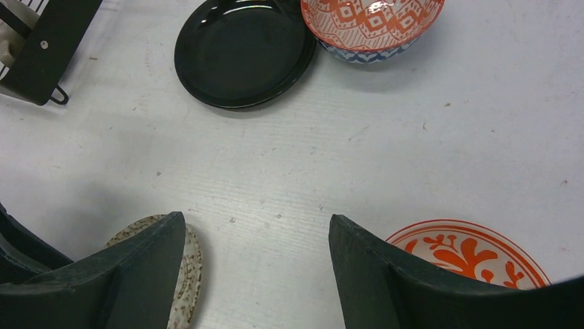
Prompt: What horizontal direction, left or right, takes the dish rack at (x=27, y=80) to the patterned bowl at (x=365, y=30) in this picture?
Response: Right.

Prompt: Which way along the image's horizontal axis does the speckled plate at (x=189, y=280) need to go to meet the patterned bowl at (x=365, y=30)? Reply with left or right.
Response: Right.

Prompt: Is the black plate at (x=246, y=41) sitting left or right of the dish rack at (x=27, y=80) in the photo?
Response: Right.

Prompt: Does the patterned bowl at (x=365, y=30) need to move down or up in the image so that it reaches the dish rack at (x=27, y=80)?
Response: Down.

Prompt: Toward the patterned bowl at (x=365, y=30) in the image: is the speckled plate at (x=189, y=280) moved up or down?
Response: Up.

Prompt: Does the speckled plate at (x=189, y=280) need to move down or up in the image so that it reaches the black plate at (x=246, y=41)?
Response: Up.

